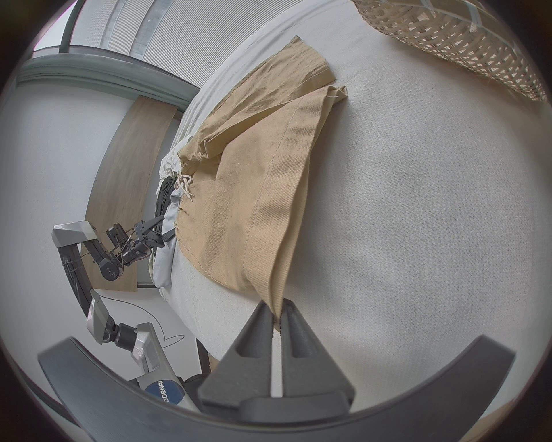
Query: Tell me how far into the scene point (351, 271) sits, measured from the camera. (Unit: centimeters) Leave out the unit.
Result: 9.5
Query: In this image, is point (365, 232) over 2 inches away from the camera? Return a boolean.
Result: True
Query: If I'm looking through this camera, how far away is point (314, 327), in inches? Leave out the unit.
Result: 4.1
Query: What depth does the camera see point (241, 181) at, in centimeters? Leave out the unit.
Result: 13.5
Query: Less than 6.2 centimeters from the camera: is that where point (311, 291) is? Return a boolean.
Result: False
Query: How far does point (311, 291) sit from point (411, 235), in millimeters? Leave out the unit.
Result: 84
